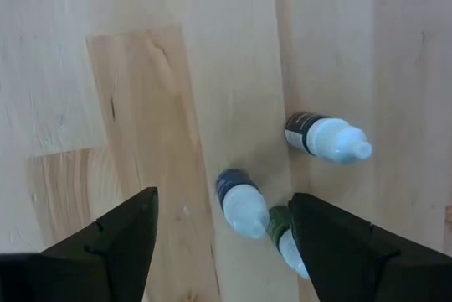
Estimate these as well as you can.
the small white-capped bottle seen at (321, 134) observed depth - 10.5 cm
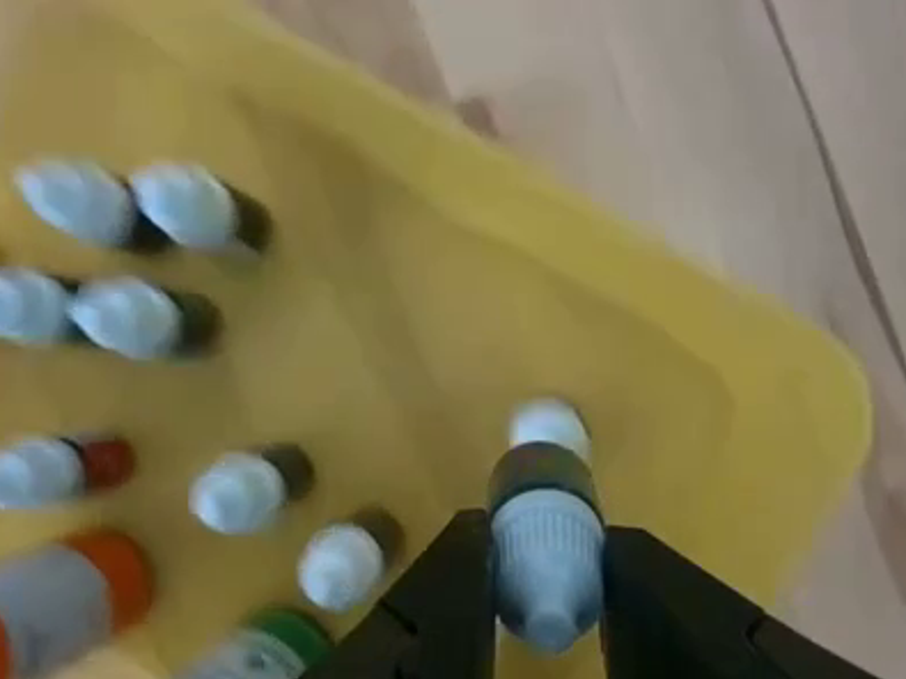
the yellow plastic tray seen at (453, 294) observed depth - 20.8 cm
